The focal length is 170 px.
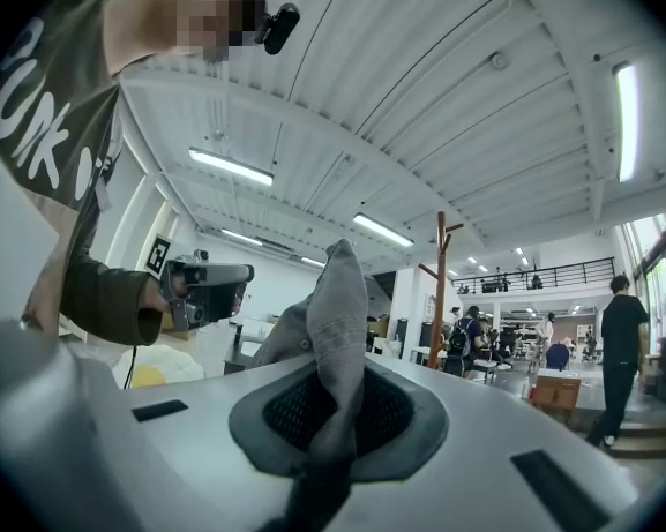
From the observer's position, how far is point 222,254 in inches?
194.88

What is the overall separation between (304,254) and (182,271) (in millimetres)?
4874

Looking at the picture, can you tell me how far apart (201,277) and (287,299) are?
5.486m

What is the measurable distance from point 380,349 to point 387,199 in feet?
10.256

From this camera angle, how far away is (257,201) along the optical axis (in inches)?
116.94

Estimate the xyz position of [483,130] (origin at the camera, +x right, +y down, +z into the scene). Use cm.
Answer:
(133.0, -122.2, 100.1)

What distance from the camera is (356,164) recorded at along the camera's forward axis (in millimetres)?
1897

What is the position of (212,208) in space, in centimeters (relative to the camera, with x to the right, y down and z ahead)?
(-302.3, -143.4, 380.6)

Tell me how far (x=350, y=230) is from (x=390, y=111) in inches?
99.11

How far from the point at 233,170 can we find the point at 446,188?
2704 millimetres

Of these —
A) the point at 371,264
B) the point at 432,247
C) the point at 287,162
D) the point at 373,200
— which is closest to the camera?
the point at 287,162

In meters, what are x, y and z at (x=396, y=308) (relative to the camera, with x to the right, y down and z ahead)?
(1.680, 1.143, 4.379)

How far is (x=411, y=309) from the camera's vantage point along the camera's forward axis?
11.900ft

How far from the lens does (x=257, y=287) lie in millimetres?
5217

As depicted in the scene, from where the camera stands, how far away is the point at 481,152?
3.954 ft

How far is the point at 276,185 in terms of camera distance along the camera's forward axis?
259.7cm

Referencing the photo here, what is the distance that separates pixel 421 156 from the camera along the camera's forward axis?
1.535 metres

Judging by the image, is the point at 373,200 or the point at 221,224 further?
the point at 221,224

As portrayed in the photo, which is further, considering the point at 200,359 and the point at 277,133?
the point at 200,359

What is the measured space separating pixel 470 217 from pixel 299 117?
265.1 cm

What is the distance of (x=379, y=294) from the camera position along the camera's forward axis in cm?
546.0

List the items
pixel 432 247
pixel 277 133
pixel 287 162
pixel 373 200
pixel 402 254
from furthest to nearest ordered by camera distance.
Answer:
pixel 402 254 → pixel 432 247 → pixel 373 200 → pixel 287 162 → pixel 277 133
